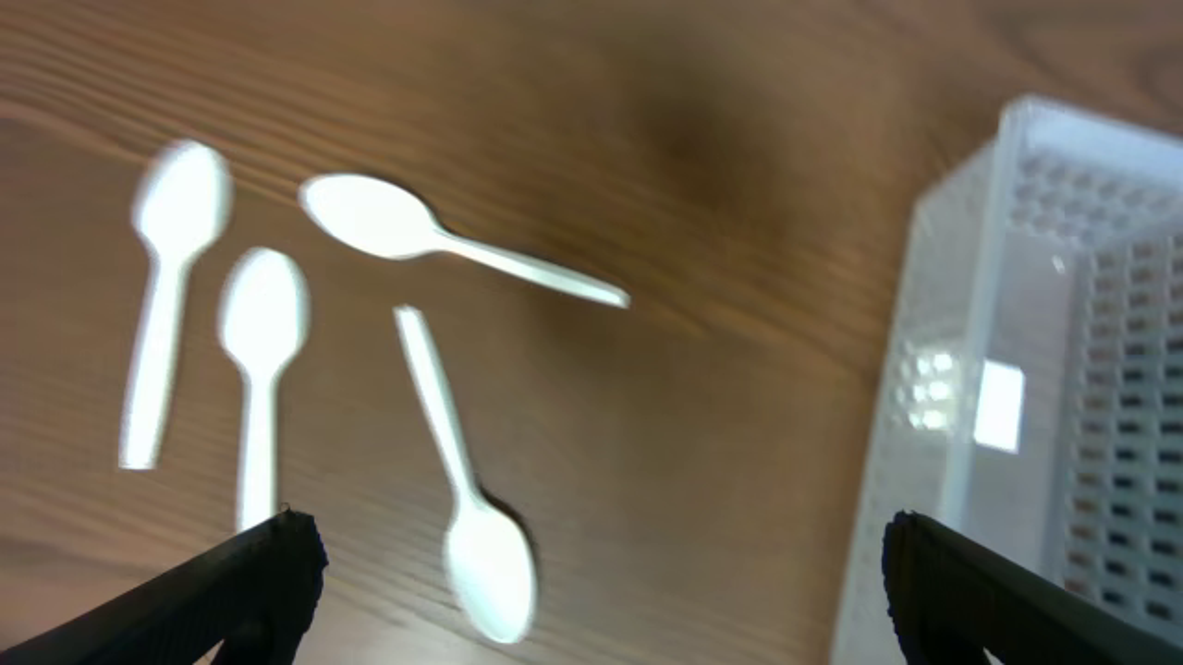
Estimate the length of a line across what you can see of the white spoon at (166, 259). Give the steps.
True size: about 14.1 cm
Opposite edges: (124, 404), (200, 145)
Size in pixels = sqrt((200 - 124)^2 + (404 - 145)^2) = 270 px
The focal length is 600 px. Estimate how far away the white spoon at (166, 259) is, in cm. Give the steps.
Depth = focal length * true size / size in pixels = 600 * 14.1 / 270 = 31.3 cm
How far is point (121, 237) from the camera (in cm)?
31.0
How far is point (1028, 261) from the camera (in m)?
0.345
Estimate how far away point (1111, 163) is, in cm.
27.7
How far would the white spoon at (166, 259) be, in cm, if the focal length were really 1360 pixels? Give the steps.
Depth = focal length * true size / size in pixels = 1360 * 14.1 / 270 = 71.0 cm
